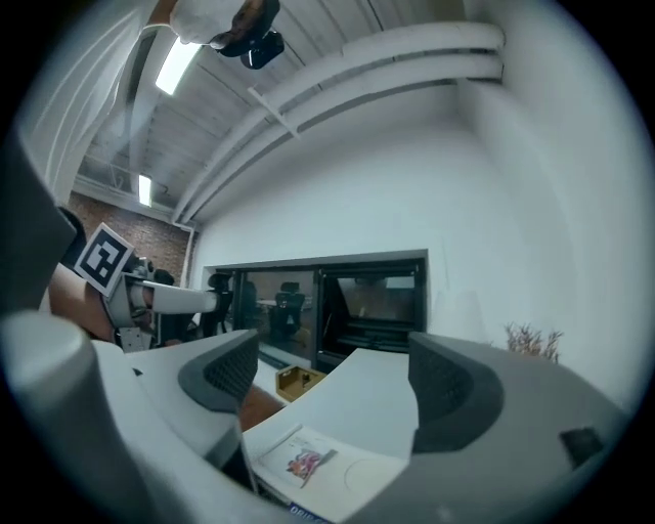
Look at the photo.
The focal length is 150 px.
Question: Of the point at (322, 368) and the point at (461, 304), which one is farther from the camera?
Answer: The point at (322, 368).

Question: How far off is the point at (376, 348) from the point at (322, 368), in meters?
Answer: It comes to 0.55 m.

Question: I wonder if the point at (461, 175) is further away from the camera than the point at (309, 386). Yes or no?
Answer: No

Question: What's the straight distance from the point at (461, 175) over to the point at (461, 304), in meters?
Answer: Roughly 0.84 m in a straight line.

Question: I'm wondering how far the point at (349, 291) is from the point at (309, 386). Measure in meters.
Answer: I get 0.96 m.

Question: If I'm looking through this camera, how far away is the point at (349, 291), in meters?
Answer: Approximately 1.50 m.

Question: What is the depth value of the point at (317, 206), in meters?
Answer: Close to 1.27 m.

